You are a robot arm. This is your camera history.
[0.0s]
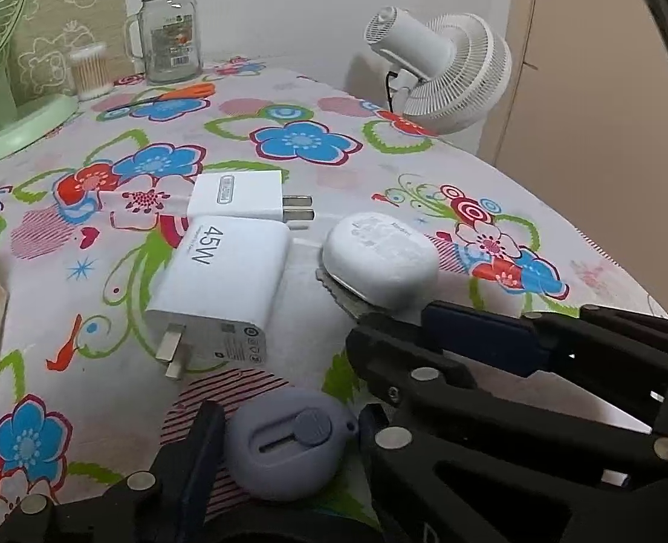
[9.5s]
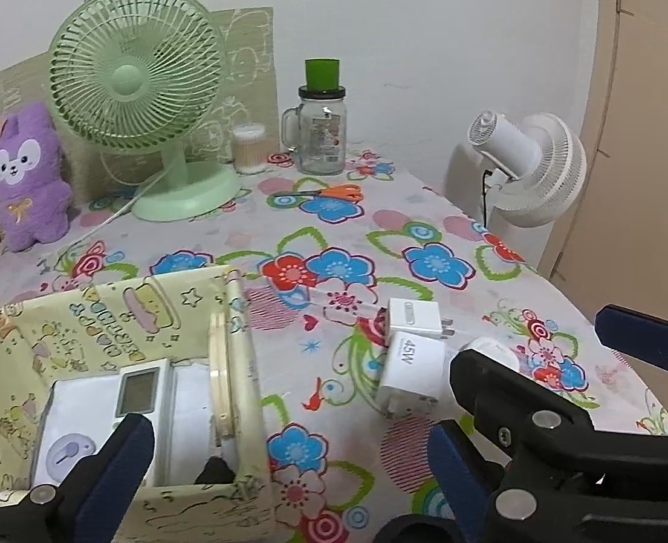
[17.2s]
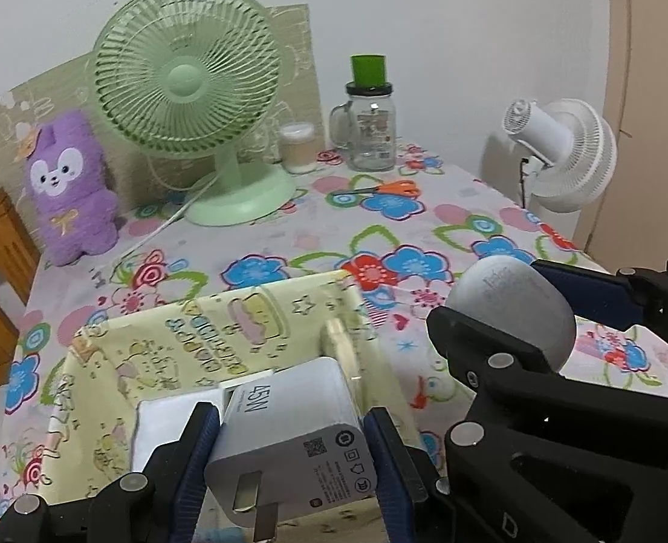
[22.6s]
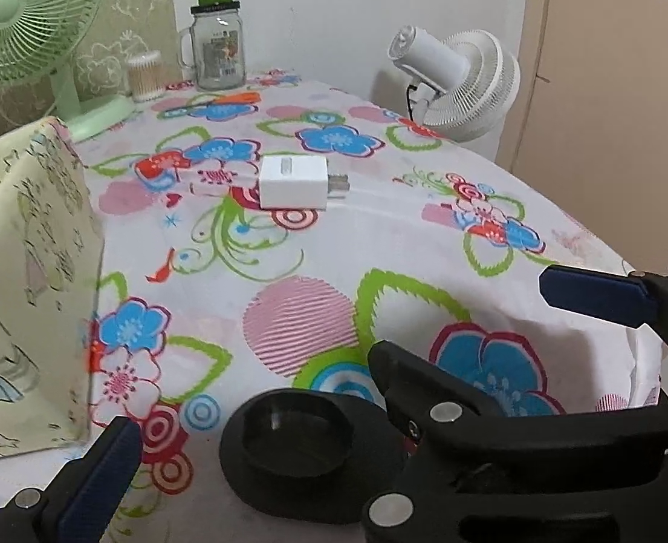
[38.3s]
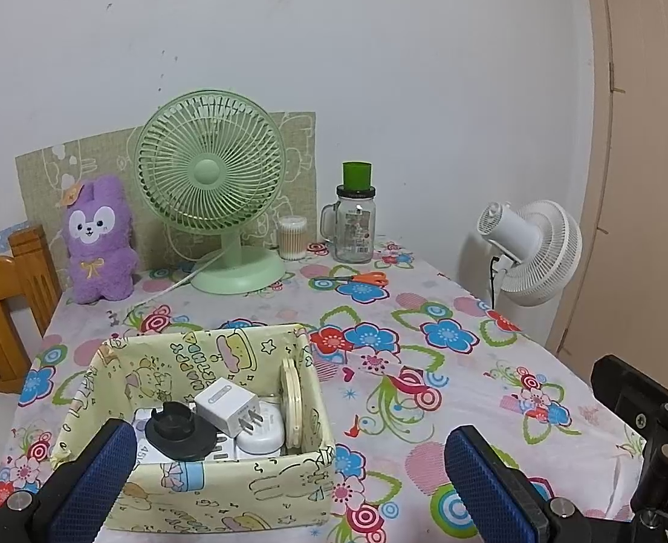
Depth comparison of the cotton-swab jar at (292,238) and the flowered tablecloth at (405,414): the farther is the cotton-swab jar.
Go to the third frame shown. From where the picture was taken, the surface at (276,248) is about 17.2 in away.
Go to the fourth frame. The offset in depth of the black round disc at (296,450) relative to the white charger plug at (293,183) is -4.3 in.
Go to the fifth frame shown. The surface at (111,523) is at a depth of 8.0 in.
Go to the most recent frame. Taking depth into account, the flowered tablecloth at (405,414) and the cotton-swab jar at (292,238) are 17.2 in apart.
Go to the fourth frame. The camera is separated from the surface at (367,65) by 30.6 in.
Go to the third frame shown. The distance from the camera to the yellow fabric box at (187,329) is 9.1 in.
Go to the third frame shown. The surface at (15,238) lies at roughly 17.1 in from the camera.
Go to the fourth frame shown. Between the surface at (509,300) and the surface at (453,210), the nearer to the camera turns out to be the surface at (509,300).
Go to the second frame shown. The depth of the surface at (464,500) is 3.0 in.
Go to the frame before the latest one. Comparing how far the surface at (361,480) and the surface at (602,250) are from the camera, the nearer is the surface at (361,480).
